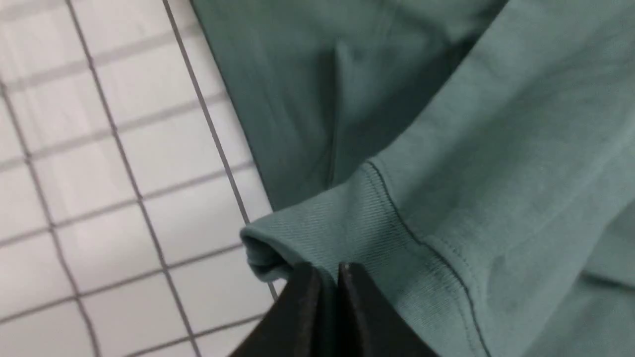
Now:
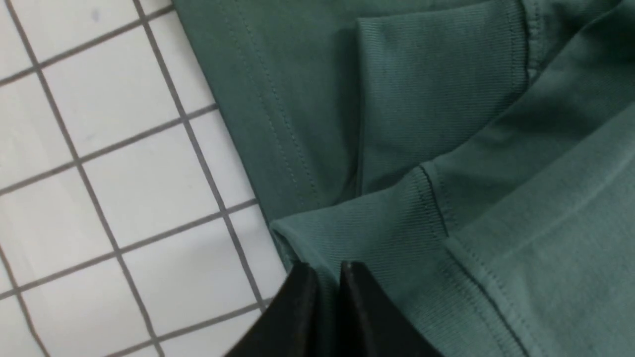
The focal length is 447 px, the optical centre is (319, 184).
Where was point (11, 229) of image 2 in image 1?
[54, 179]
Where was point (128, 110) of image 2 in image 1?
[157, 94]
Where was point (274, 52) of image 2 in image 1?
[271, 60]
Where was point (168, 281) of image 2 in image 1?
[177, 226]
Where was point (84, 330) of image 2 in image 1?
[106, 262]
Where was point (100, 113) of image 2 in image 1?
[136, 95]
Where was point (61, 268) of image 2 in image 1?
[93, 212]
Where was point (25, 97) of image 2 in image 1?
[76, 78]
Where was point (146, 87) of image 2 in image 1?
[173, 78]
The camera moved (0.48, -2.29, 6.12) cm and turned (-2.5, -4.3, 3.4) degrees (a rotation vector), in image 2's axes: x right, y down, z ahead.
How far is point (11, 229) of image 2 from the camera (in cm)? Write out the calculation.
In image 1: (54, 179)
Lens distortion: small
Without the rotation = (54, 179) rotated by (2.5, 4.3, -3.4) degrees = (97, 174)
Parallax in x = 97 - 11 = 86 px
Pixels from centre = 97 - 319 = -222 px
Depth = (focal length * move right - pixels from centre * move ahead) / parallax = (447 * 0.48 - (-222) * 6.12) / 86 = (214.56 - (-1358.64)) / 86 = 1573.2 / 86 = 18.3 cm
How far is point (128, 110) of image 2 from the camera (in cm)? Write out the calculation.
In image 1: (157, 94)
Lens distortion: small
Without the rotation = (157, 94) rotated by (2.5, 4.3, -3.4) degrees = (187, 85)
Parallax in x = 187 - 128 = 59 px
Pixels from centre = 187 - 319 = -132 px
Depth = (focal length * move right - pixels from centre * move ahead) / parallax = (447 * 0.48 - (-132) * 6.12) / 59 = (214.56 - (-807.84)) / 59 = 1022.4 / 59 = 17.3 cm
